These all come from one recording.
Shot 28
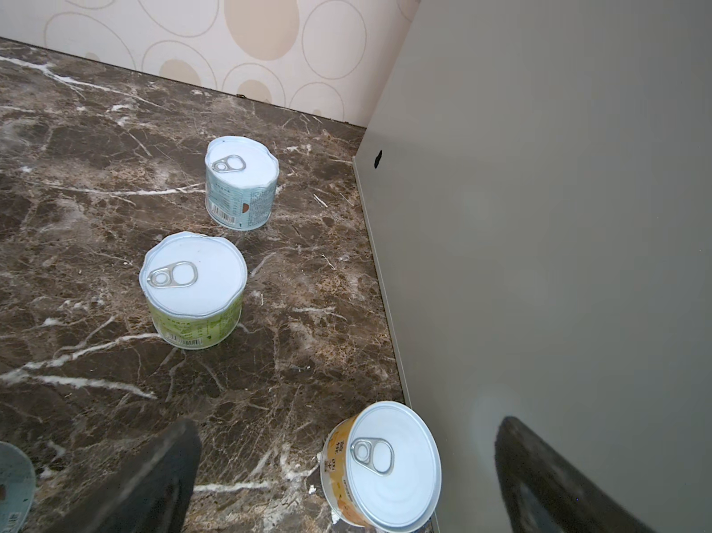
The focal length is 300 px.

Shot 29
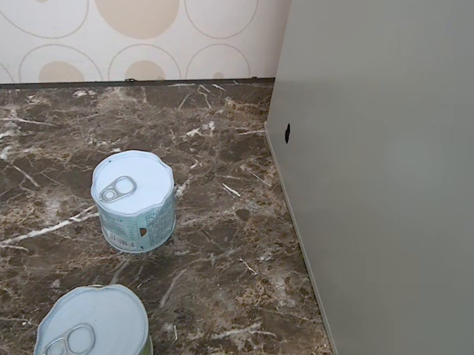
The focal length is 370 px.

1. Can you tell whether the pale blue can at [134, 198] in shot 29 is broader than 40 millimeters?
Yes.
